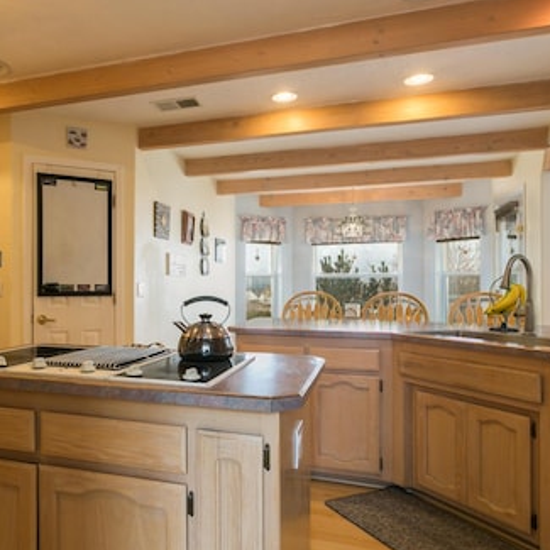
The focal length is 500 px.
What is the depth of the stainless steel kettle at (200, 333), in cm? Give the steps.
Opposite edges: (203, 295), (203, 362)
Real size ≈ 22.2 cm
Apparent size = 362 − 295 = 67 px
Distance from the camera = focal length × real size ÷ apparent size = 500 × 22.2 ÷ 67 = 165.7 cm
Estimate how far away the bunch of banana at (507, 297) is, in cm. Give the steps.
Opposite edges: (488, 315), (522, 284)
Real size ≈ 23.6 cm
Apparent size = √((522 − 488)² + (315 − 284)²) = 46 px
Distance from the camera = focal length × real size ÷ apparent size = 500 × 23.6 ÷ 46 = 256.5 cm
